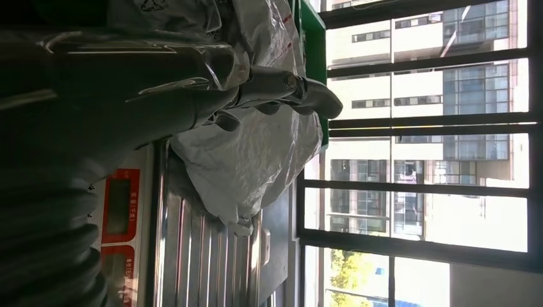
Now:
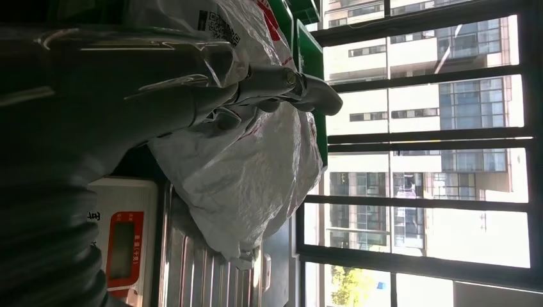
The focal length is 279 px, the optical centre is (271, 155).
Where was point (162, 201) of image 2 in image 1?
[158, 160]
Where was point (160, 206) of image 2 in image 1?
[156, 165]
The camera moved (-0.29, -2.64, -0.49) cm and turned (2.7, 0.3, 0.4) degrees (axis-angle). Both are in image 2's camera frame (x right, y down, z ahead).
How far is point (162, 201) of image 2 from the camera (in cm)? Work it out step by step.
Same point in image 1: (158, 160)
Lens distortion: small
Without the rotation = (158, 160) rotated by (-2.7, -0.3, -0.4) degrees = (156, 174)
Disparity in y = 174 − 201 = -27 px
Pixels from centre = 174 − 155 = 19 px
Depth = (focal length × move down − pixels from centre × move ahead) / disparity = (279 × (-2.64) − 19 × (-0.49)) / (-27) = (-736.56 − (-9.31)) / (-27) = -727.25 / (-27) = 26.9 cm
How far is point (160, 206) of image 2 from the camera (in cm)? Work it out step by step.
Same point in image 1: (156, 165)
Lens distortion: small
Without the rotation = (156, 165) rotated by (-2.7, -0.3, -0.4) degrees = (154, 179)
Disparity in y = 179 − 206 = -27 px
Pixels from centre = 179 − 155 = 24 px
Depth = (focal length × move down − pixels from centre × move ahead) / disparity = (279 × (-2.64) − 24 × (-0.49)) / (-27) = (-736.56 − (-11.76)) / (-27) = -724.8 / (-27) = 26.8 cm
